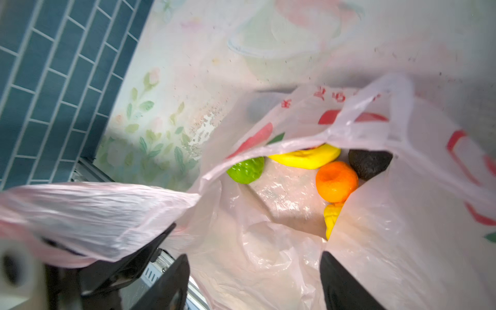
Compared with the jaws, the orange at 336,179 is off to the right.
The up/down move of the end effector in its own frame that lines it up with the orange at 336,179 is 5.5 cm down.
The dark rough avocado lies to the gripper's right.
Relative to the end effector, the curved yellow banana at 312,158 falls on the right.
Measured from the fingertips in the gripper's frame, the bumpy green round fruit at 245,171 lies 0.9 cm to the left, 6.2 cm down and 19.5 cm forward.
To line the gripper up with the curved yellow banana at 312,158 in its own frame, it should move 10.4 cm to the right and 4.2 cm down.
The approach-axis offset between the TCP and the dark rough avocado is 16.8 cm.
